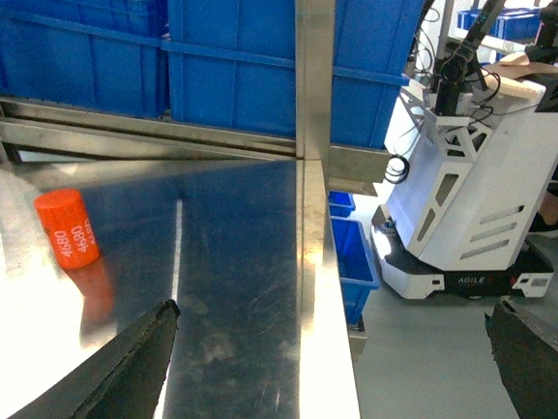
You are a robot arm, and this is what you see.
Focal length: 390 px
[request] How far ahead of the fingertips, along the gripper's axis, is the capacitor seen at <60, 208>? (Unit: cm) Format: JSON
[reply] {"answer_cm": 29.0}
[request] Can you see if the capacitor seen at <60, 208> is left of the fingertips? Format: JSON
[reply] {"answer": true}
